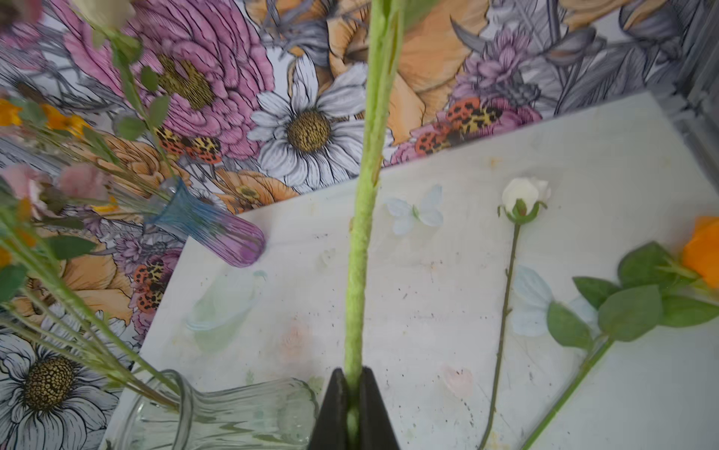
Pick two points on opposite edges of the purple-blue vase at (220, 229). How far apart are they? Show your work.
Real size ≈ 21.3 cm
Edges: (166, 204), (263, 249)
Apparent size = sqrt((263 - 166)^2 + (249 - 204)^2) = 107 px
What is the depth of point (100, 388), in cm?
65.8
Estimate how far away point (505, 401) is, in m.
0.285
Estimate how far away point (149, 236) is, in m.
0.802
